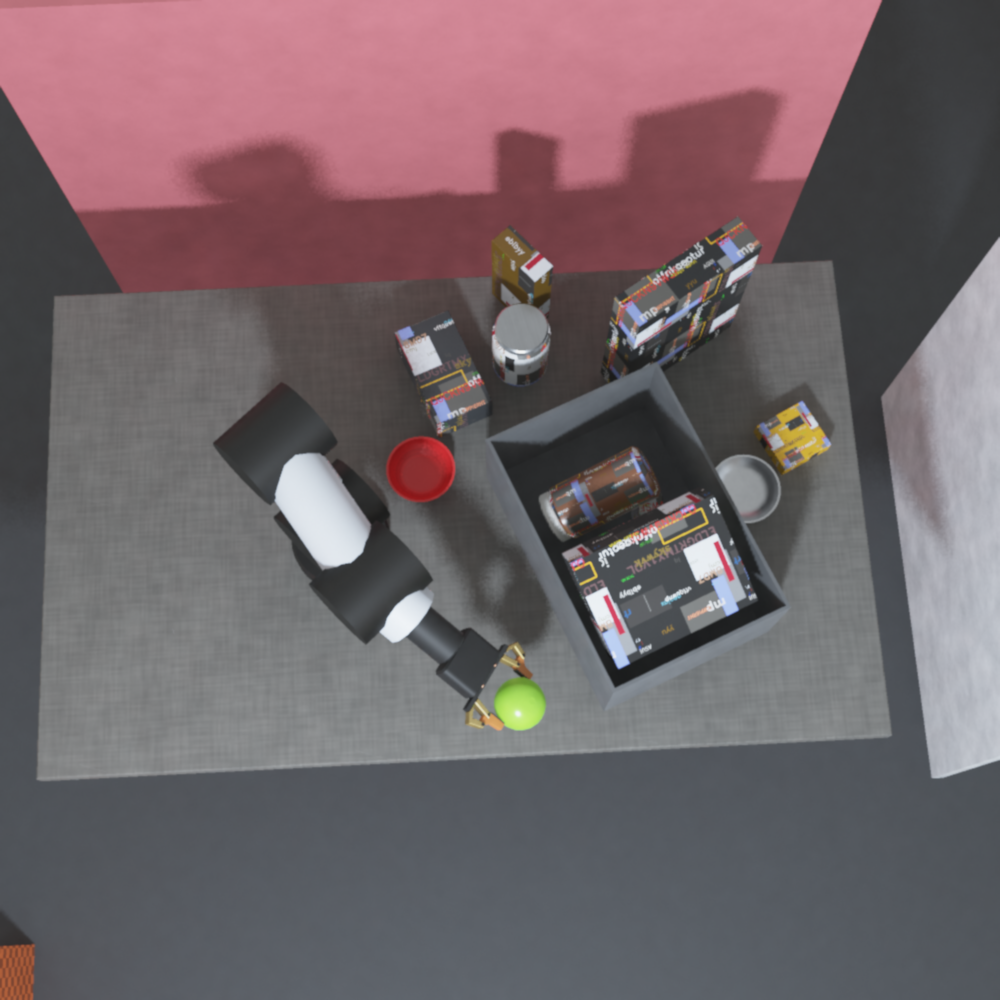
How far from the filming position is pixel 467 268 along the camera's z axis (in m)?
2.656

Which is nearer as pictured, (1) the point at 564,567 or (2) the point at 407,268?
(1) the point at 564,567

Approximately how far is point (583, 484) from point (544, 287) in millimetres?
300

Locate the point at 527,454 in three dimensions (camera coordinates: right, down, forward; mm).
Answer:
(40, -66, 2089)

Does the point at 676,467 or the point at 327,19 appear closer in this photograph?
the point at 327,19

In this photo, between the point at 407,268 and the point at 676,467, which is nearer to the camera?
the point at 676,467

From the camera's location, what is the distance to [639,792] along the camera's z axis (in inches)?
104.07

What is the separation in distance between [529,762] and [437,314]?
3.080 ft

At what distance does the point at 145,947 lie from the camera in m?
2.565

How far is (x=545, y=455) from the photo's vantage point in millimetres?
2119

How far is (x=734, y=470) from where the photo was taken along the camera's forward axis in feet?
6.926

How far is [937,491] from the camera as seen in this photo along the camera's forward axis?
2.540 metres

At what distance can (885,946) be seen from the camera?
2.570 metres

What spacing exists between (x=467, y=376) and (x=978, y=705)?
1.024 meters

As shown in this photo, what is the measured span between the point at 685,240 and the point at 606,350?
0.609 m

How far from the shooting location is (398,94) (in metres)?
2.088

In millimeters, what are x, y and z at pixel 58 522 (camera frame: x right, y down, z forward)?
(-638, 33, 2092)

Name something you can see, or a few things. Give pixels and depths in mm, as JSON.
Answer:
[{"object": "bowl", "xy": [420, 469], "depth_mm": 2112}]
